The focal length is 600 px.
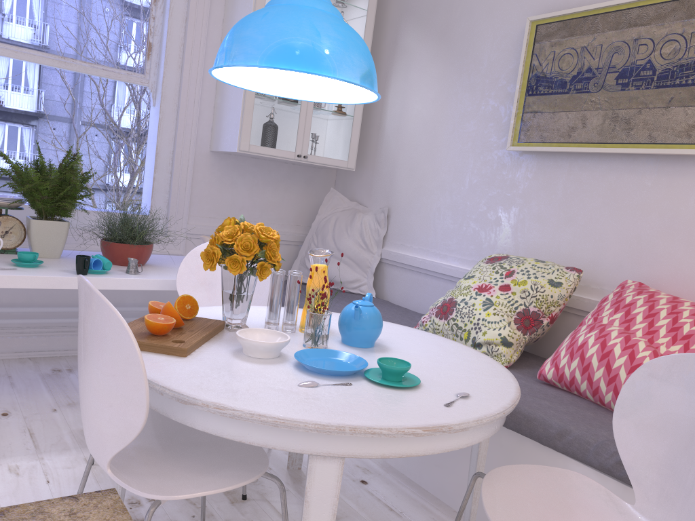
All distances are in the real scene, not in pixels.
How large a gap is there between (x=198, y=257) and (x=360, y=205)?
65.4 inches

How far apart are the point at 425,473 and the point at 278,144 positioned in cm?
202

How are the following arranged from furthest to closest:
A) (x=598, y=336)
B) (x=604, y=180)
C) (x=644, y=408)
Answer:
(x=604, y=180)
(x=598, y=336)
(x=644, y=408)

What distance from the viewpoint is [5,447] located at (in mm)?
2219

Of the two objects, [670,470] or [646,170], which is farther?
[646,170]

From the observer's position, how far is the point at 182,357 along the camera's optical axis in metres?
1.51

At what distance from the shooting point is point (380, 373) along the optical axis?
1564 millimetres

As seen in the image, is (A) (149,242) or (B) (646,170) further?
(A) (149,242)

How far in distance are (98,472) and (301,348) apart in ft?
3.21

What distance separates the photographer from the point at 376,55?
154 inches

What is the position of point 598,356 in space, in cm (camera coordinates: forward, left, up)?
(203, -85, -32)

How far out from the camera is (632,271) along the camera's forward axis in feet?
8.07

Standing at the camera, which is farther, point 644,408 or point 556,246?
point 556,246

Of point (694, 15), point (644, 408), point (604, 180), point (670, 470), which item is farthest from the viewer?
point (604, 180)

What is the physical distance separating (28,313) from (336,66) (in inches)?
94.6

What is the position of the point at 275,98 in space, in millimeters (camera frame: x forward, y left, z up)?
(3433, 412, 927)

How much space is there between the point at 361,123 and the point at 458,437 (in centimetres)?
298

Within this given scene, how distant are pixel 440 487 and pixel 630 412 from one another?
98cm

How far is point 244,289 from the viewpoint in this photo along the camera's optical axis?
5.99ft

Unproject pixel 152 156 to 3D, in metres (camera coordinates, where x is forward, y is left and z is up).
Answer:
(3.57, 1.16, 0.62)

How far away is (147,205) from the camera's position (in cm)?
360

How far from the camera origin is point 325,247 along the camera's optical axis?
3851mm

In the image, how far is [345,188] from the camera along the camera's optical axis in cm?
413
